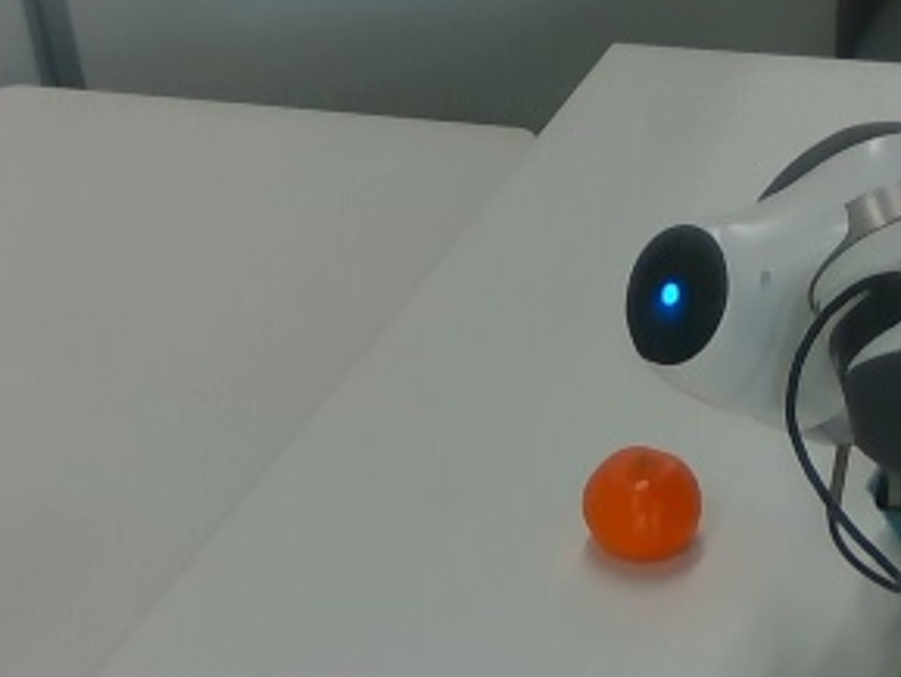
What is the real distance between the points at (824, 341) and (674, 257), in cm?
9.4
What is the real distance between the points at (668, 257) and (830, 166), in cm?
8.8
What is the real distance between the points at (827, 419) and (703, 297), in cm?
13.6
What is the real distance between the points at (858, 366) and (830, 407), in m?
0.102
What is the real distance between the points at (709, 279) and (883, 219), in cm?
8.5
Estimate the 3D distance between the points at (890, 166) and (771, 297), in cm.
8.2
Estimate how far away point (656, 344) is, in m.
0.925
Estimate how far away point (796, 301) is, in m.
0.925
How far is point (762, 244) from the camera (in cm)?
90.1
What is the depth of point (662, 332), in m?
0.920
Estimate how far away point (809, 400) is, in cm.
98.5
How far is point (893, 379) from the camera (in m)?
0.871
